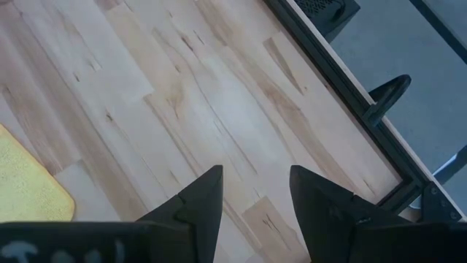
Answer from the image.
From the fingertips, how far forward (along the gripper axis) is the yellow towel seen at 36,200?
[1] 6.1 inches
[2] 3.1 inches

[1] 6.1 inches

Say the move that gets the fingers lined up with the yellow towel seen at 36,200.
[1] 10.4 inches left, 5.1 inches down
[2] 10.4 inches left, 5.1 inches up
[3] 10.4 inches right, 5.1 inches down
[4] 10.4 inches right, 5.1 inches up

[1] 10.4 inches left, 5.1 inches down

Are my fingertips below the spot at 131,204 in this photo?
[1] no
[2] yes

[1] no

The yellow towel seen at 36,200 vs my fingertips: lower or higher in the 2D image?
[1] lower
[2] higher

[1] lower

